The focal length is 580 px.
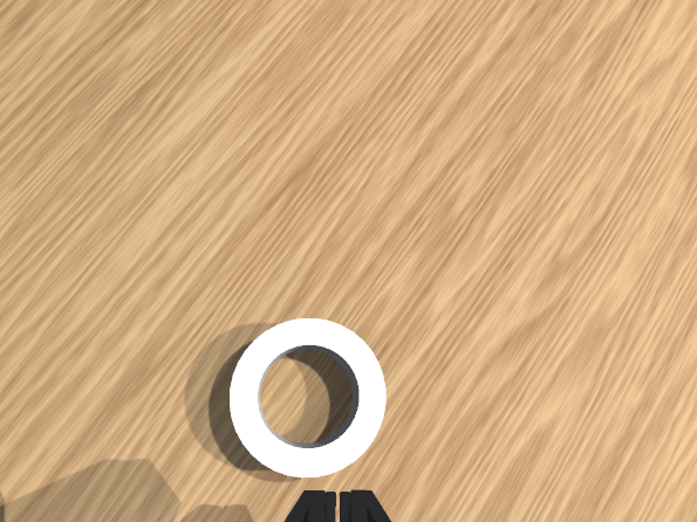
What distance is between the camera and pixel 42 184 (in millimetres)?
207

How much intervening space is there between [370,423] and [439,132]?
0.378 ft

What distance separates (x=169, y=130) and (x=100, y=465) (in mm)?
119

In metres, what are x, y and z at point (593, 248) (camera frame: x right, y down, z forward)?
(0.095, -0.005, 0.224)

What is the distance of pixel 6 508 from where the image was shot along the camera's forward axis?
0.183 metres

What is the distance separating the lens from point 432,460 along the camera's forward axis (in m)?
0.200

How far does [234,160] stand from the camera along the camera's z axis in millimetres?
216

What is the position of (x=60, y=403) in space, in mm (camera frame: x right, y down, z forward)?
(-95, 47, 191)

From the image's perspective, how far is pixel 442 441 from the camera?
202mm

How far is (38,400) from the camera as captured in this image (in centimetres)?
19.1

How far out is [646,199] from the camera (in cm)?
23.2

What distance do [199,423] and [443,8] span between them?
0.617 ft

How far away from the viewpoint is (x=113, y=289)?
0.201 m

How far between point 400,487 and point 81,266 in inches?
5.27

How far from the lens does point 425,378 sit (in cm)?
20.6

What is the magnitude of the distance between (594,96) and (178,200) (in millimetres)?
172

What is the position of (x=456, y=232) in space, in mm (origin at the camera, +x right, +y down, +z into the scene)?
(41, -11, 220)
